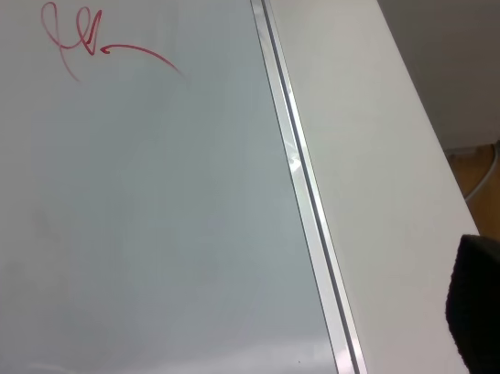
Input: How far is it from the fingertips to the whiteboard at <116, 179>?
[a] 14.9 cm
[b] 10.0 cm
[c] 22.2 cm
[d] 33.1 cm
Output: d
